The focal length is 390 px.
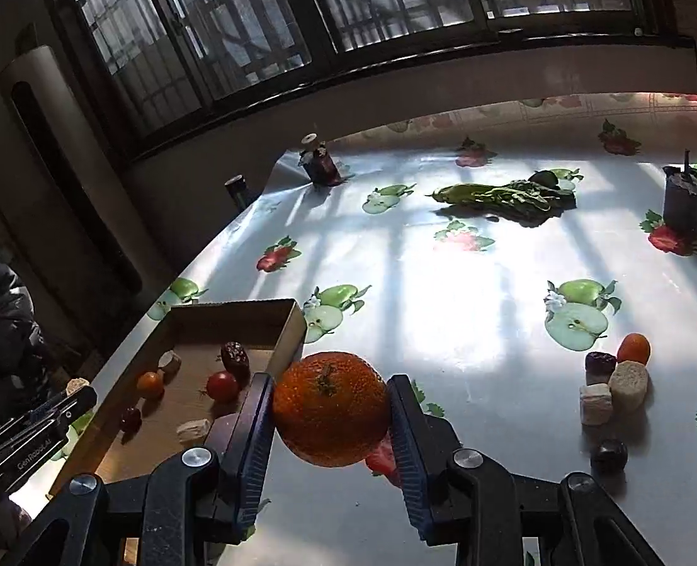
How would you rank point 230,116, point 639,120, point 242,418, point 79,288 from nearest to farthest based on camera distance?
1. point 242,418
2. point 639,120
3. point 230,116
4. point 79,288

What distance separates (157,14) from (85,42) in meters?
0.59

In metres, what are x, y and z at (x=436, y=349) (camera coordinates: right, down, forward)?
(0.078, 0.059, 0.334)

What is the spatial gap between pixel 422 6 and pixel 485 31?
244 millimetres

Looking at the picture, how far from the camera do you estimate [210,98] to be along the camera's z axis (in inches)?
63.11

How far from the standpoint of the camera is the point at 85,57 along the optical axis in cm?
150.1

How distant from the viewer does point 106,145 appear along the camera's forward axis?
174.2 cm

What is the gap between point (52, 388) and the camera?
1016 millimetres

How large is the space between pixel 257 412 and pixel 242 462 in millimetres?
21

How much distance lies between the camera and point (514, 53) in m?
0.99

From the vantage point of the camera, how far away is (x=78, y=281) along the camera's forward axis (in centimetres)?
174.7

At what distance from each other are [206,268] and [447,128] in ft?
1.62

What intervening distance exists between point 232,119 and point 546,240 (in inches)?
57.30

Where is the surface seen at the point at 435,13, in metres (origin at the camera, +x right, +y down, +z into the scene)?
(0.325, -0.961, 1.115)

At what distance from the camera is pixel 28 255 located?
1.48 meters

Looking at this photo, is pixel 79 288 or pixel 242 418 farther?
pixel 79 288

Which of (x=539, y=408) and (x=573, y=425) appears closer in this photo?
(x=573, y=425)

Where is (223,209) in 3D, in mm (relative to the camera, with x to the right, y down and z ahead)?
(-622, -366, 1835)

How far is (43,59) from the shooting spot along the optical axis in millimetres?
1213

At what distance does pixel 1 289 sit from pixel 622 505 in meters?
1.42

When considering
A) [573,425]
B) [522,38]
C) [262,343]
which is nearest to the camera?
[573,425]

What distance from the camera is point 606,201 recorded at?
0.41m
